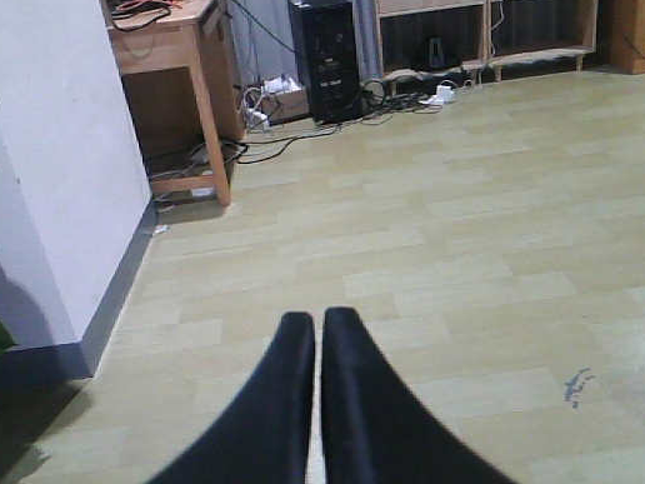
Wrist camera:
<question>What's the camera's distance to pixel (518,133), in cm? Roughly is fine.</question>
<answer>273cm</answer>
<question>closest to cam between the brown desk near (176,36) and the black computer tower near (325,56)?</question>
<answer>The brown desk</answer>
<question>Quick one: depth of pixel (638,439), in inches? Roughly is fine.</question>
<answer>49in</answer>
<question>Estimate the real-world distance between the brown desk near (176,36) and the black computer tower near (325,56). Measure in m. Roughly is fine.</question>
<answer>1.02m</answer>
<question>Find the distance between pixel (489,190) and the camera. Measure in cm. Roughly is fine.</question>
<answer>226cm</answer>
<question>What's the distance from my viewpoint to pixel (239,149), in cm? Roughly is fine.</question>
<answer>296cm</answer>
